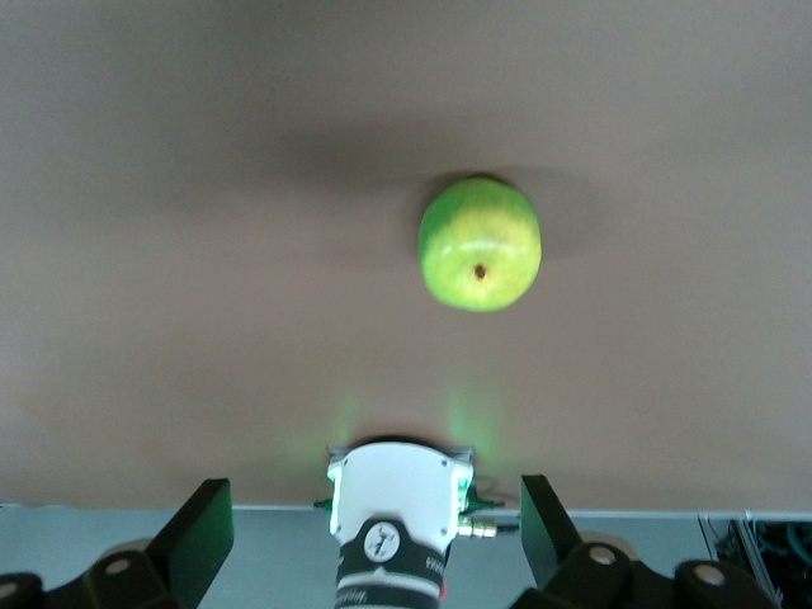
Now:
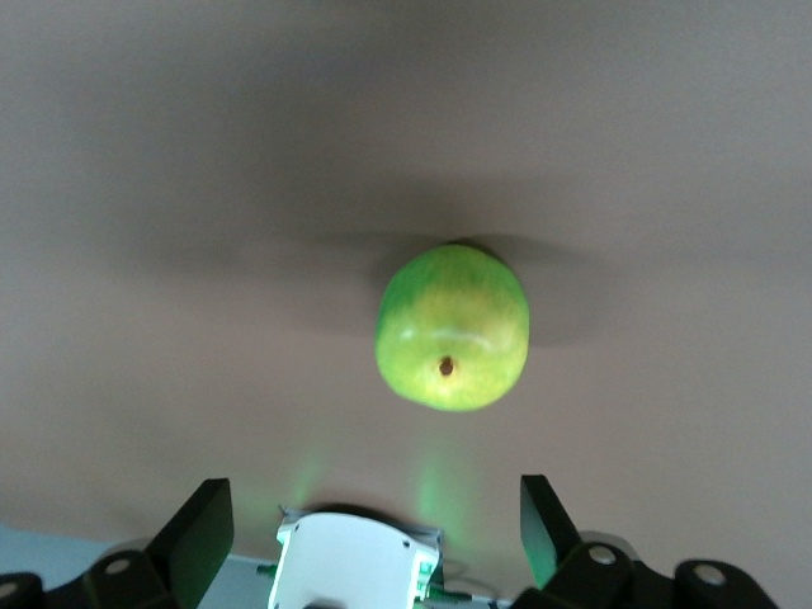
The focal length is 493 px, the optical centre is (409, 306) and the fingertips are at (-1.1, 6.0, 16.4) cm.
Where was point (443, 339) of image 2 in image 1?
[476, 249]
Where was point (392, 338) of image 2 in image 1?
[436, 254]
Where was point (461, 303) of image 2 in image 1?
[488, 218]
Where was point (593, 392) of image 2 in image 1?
[595, 296]
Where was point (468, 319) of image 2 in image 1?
[495, 229]
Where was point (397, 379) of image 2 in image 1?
[442, 287]
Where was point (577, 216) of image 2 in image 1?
[571, 141]
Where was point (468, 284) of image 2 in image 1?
[491, 203]
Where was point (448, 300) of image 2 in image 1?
[478, 216]
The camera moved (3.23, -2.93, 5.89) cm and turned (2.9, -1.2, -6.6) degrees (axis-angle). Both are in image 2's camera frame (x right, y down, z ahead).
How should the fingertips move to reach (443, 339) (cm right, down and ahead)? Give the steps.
In image 1: (476, 249)
Lens distortion: small
With the camera's turn undone = (476, 249) rotated by (-2.9, 1.2, 6.6) degrees = (491, 283)
Disparity in y = 283 − 339 = -56 px
Pixels from centre = 283 − 306 = -23 px
Depth = (focal length × move down − pixels from centre × move ahead) / disparity = (493 × (-2.93) − (-23) × 5.89) / (-56) = (-1444.49 − (-135.47)) / (-56) = -1309.02 / (-56) = 23.4 cm
Right of the camera = (x − centre x) × depth / focal length = (443 − 409) × 23.4 / 493 = 1.6 cm
Down from the camera = (y − centre y) × depth / focal length = (339 − 306) × 23.4 / 493 = 1.6 cm
From the fingertips = (right, down, depth) − fingertips = (1.6, 1.6, 23.4) − (-1.1, 6.0, 16.4) = (2.7, -4.4, 7.0) cm
Is that point where the fingertips would close? no
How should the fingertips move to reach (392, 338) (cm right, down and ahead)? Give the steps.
In image 1: (436, 254)
Lens distortion: small
With the camera's turn undone = (436, 254) rotated by (-2.9, 1.2, 6.6) degrees = (451, 283)
Disparity in x = 451 − 392 = 59 px
Pixels from centre = 451 − 409 = 42 px
Depth = (focal length × move right − pixels from centre × move ahead) / disparity = (493 × 3.23 − 42 × 5.89) / 59 = (1592.39 − 247.38) / 59 = 1345.01 / 59 = 22.8 cm
Right of the camera = (x − centre x) × depth / focal length = (392 − 409) × 22.8 / 493 = -0.8 cm
Down from the camera = (y − centre y) × depth / focal length = (338 − 306) × 22.8 / 493 = 1.5 cm
From the fingertips = (right, down, depth) − fingertips = (-0.8, 1.5, 22.8) − (-1.1, 6.0, 16.4) = (0.3, -4.5, 6.4) cm
Is that point where the fingertips would close? no
